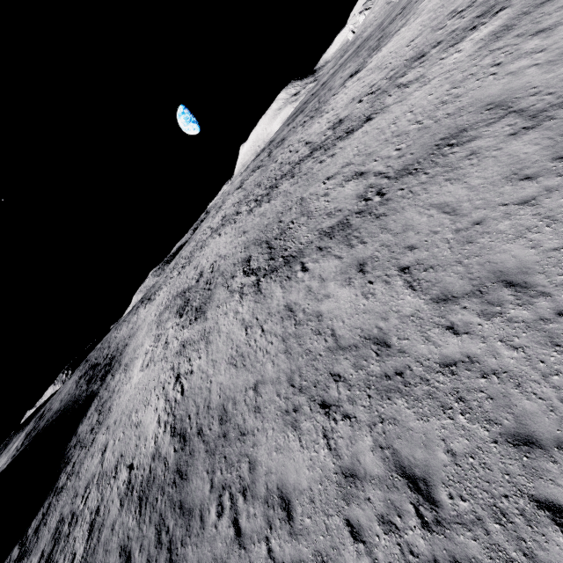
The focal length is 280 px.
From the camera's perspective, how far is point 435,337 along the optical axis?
836cm

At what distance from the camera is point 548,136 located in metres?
9.60

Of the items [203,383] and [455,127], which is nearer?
[455,127]

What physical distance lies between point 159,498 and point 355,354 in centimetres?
1151

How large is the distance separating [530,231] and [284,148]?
44878 millimetres

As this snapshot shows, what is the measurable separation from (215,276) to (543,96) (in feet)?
84.6

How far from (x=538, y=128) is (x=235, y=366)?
1629 centimetres

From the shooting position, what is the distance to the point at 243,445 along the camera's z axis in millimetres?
11266

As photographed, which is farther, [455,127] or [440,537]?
[455,127]

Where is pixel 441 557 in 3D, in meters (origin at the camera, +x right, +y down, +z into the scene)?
(3.20, 5.53, 5.64)

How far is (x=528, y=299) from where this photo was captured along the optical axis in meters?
7.25

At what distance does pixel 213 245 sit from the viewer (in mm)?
42000

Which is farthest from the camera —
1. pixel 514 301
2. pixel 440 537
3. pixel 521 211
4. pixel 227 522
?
pixel 227 522

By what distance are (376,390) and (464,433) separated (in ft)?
8.26

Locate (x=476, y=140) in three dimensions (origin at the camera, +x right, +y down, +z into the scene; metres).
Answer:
(8.34, -6.04, 12.05)

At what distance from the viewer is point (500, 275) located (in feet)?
26.5

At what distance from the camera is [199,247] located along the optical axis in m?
54.0

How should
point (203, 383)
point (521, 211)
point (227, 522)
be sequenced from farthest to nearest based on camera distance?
1. point (203, 383)
2. point (227, 522)
3. point (521, 211)

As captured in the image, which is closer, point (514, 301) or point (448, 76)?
point (514, 301)

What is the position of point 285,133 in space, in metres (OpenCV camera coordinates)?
(0.88, -33.07, 62.81)

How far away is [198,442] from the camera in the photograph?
13492 millimetres

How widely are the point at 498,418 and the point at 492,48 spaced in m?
18.9

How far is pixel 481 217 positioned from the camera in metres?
9.66
